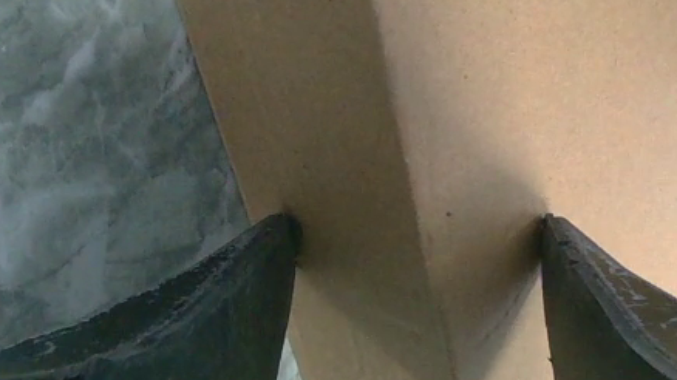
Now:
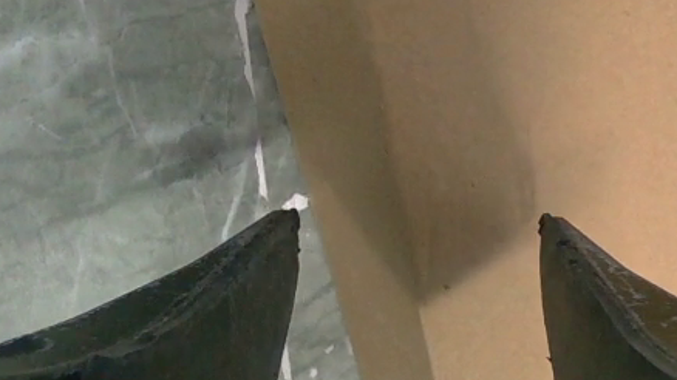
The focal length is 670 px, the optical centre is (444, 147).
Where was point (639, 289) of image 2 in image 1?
on the gripper
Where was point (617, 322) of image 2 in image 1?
on the gripper
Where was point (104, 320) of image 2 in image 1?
on the gripper
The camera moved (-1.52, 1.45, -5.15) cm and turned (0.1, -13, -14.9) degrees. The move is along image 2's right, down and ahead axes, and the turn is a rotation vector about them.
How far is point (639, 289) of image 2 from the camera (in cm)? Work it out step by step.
In image 1: it moves with the camera, so can't triangulate
Estimated depth ≈ 9.9 cm
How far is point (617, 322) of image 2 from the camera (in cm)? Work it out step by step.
In image 1: it moves with the camera, so can't triangulate
Estimated depth ≈ 8.6 cm
